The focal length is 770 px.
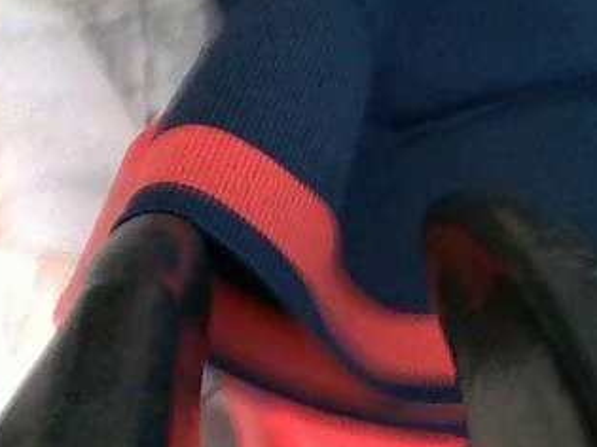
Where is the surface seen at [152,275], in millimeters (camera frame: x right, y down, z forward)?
(-14, 5, 73)

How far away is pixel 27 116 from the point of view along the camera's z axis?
0.768m

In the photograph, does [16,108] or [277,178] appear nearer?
[277,178]

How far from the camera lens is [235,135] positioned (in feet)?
0.344

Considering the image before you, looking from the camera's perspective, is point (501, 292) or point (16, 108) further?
point (16, 108)

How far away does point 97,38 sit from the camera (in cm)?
82.5

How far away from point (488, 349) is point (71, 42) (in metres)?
0.804

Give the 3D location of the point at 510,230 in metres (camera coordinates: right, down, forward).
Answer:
(0.022, 0.001, 0.082)

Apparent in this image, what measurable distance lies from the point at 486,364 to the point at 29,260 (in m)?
0.696

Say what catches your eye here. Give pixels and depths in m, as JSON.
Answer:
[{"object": "red-striped hem", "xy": [205, 190], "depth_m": 0.096}]

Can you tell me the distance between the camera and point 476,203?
0.092 metres

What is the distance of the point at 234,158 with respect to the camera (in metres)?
0.101

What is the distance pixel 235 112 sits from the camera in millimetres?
109

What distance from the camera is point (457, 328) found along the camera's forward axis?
3.54 inches

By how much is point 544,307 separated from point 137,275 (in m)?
0.037

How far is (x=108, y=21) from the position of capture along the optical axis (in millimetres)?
837
